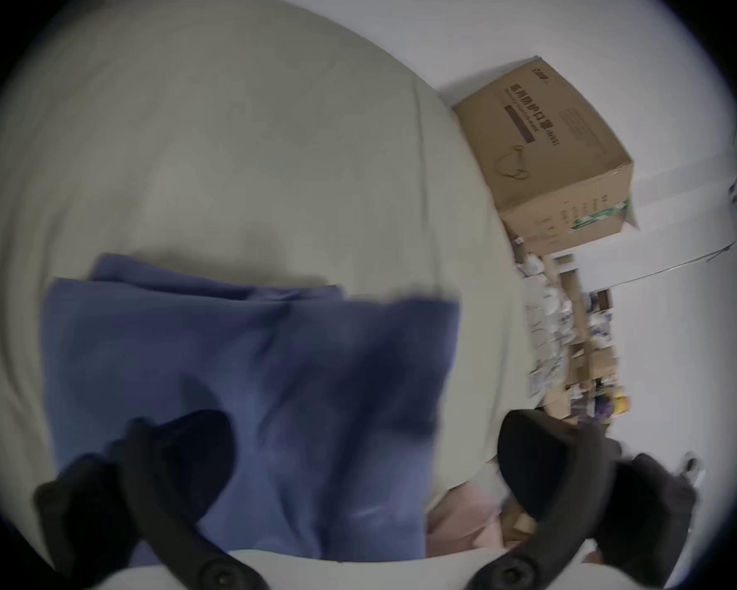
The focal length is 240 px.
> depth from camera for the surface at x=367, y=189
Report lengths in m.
It's roughly 0.225 m from the lens.
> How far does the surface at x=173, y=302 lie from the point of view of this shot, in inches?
Somewhere near 3.5 in.
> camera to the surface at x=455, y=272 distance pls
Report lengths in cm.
It's roughly 31.7 cm from the lens.
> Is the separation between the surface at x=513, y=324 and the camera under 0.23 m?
No.
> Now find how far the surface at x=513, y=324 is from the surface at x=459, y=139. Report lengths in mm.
That's roughly 568 mm.
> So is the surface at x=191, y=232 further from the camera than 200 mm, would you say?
No.
